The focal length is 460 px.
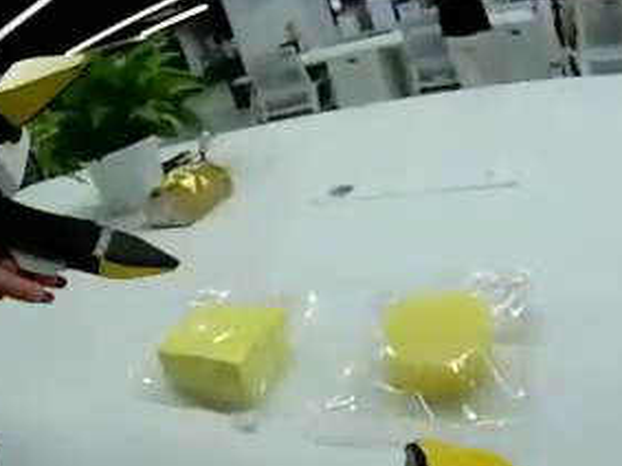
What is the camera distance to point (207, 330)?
354mm

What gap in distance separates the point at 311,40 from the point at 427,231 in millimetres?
5134

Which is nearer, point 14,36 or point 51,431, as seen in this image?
point 51,431

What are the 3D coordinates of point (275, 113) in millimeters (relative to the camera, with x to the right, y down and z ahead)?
(-256, -951, 3615)

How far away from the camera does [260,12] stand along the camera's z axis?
16.262 ft

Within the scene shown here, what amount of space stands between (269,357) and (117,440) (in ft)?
0.444

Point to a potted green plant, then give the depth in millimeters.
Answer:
(119, 124), 787 millimeters

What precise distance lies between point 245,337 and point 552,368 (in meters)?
0.223

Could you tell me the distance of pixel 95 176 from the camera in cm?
83.2

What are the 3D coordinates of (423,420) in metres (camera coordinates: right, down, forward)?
(0.075, 0.115, 0.271)

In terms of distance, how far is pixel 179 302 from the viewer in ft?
1.616

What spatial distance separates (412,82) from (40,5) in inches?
162.99

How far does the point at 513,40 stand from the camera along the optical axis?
2627 mm

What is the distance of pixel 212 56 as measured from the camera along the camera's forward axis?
521.7 cm

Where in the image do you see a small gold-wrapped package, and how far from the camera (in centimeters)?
[198, 190], 72.5 centimeters

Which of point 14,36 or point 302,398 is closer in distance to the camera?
point 302,398

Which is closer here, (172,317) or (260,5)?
(172,317)

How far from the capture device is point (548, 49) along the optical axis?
272.5 centimetres

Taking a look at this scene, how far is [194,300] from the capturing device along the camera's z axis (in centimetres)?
49.2
